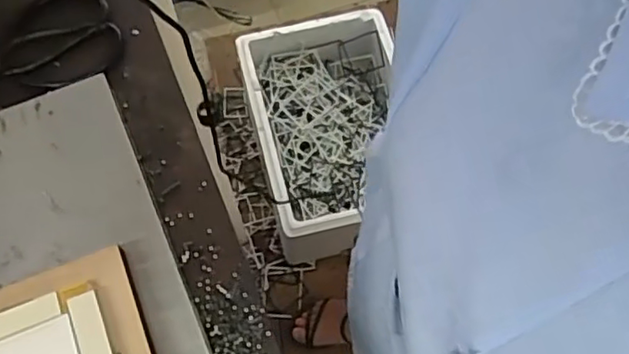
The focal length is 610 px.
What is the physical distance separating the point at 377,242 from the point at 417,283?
0.521 ft

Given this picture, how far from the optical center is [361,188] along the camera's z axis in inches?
51.85

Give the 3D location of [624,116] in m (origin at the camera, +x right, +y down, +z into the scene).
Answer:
(0.100, -0.019, 0.199)

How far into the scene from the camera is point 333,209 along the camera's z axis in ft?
4.351

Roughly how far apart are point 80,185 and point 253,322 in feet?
0.529

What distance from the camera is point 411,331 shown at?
1.075 ft

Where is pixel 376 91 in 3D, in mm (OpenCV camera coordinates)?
(146, -203, 1447)

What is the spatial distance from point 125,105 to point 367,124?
3.031 ft

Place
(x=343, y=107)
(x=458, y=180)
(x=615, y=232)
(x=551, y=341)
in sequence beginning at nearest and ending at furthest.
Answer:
(x=615, y=232) → (x=551, y=341) → (x=458, y=180) → (x=343, y=107)

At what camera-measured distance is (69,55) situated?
1.688ft

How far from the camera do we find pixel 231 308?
0.435 m

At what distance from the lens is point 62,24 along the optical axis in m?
0.523

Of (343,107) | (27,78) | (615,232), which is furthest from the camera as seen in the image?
(343,107)

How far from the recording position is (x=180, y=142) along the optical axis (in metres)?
0.489

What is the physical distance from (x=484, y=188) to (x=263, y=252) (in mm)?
1149

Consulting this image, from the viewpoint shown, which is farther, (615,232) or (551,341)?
(551,341)

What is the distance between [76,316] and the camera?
37.6 cm

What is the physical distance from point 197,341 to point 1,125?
22.6 cm

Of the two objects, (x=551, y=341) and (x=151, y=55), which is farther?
(x=151, y=55)

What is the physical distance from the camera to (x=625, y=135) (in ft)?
0.647

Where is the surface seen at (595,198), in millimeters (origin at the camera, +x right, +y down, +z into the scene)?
(104, 8, 228)

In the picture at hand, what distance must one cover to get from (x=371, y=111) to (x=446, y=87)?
112.0 cm

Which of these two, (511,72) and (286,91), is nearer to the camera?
(511,72)
